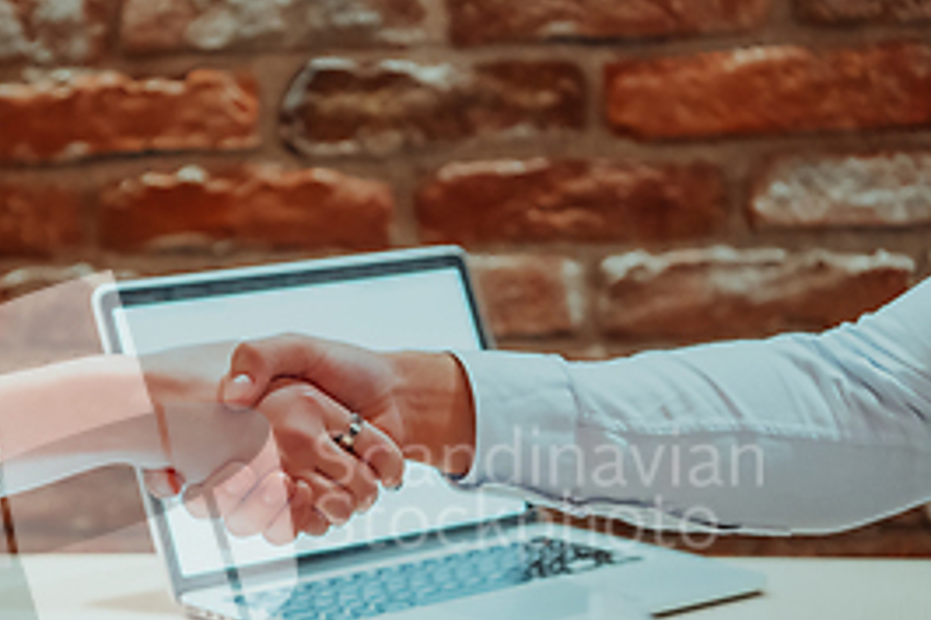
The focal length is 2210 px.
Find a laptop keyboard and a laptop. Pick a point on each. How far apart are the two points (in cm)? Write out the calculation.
Laptop keyboard: at (432, 579), depth ≈ 138.8 cm
Laptop: at (418, 527), depth ≈ 149.1 cm
Offset in the image plane ≈ 3.0 cm
Depth offset = 149.1 - 138.8 = 10.3 cm
Distance = sqrt(offset in the image plane^2 + depth offset^2) = sqrt(3.0^2 + 10.3^2) = 10.7 cm
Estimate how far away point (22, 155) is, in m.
1.652
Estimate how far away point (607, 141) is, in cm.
160.1
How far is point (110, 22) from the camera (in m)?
1.633
